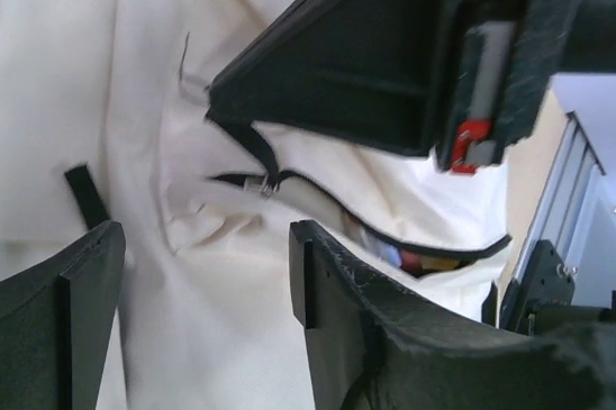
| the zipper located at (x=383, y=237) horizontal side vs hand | right |
